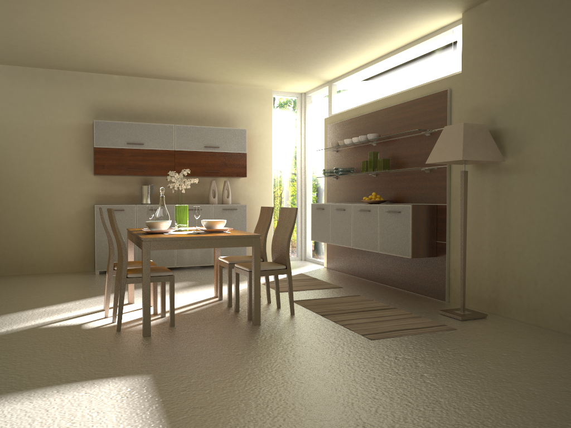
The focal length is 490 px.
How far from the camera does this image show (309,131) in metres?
8.73

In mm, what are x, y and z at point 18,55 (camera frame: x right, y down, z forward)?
(-3518, -2092, 6521)

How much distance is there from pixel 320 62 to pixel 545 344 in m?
4.64

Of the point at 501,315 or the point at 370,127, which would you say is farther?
the point at 370,127

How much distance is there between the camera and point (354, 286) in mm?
6249

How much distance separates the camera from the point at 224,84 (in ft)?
26.8

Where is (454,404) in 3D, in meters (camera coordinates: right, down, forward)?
(0.90, 1.02, 2.63)

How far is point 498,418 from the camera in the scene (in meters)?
2.47

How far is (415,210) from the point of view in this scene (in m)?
5.26

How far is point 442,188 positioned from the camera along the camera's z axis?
5.29 meters

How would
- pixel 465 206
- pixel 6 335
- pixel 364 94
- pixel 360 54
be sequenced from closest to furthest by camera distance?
pixel 6 335 → pixel 465 206 → pixel 360 54 → pixel 364 94

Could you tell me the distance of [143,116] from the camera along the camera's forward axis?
25.3 feet

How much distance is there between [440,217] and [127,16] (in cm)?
392

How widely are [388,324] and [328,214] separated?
287 cm

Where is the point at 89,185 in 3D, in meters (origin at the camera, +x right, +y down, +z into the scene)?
(-2.96, -0.42, 7.46)

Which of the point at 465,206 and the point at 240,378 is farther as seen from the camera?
the point at 465,206

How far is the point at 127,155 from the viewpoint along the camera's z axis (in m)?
7.33

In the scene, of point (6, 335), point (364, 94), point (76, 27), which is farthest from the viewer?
point (364, 94)

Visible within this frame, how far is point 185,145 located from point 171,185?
114 inches

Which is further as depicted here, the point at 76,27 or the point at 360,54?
the point at 360,54

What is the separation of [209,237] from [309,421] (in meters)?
2.01

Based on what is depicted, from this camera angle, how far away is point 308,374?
309cm

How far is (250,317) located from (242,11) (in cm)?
303
